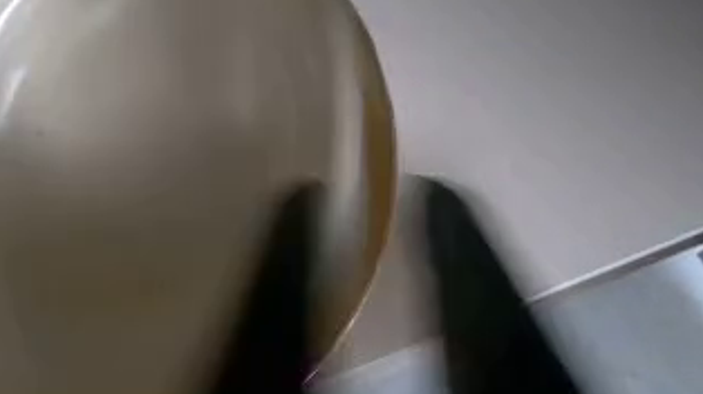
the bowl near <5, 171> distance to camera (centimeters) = 16.8
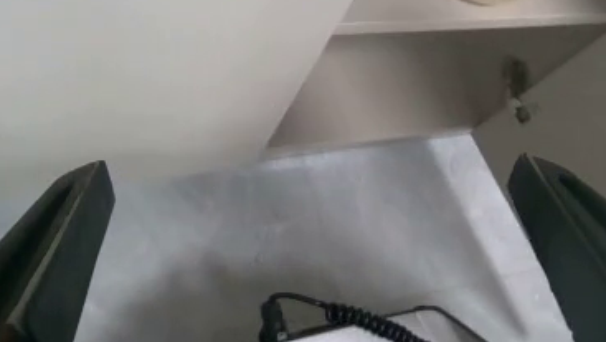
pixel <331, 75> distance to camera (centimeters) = 76.3
